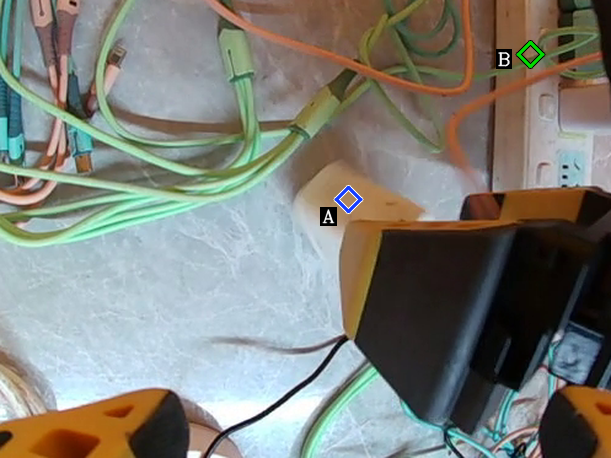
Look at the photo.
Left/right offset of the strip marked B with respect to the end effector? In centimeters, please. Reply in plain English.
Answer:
10.3 cm to the right, roughly.
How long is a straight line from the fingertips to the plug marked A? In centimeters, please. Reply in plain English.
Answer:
That's about 14.0 cm.
